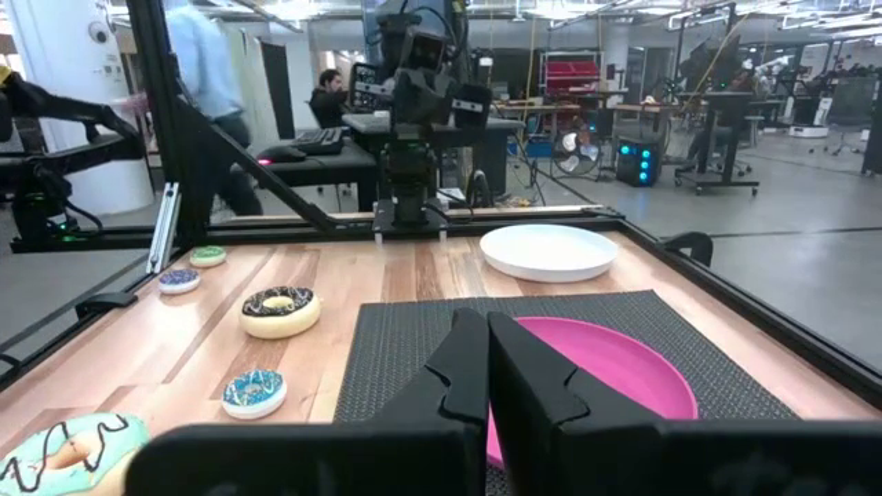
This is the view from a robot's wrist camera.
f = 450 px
Which half of the photo could you skip when looking for the tiny blue donut seen at (255, 391), left or right?
[A] right
[B] left
[A] right
Compared with panning right, does panning the camera left carry less or more chance of the tiny blue donut seen at (255, 391) blocking the middle of the view?
[A] less
[B] more
[B] more
Pushing it toward the image centre, which direction does the tiny cream donut seen at (280, 310) go: left or right?
[A] right
[B] left
[A] right
If the goal is to get the tiny cream donut seen at (280, 310) nearer the photo's vertical midline, should I tap its left or right side?
[A] right
[B] left
[B] left
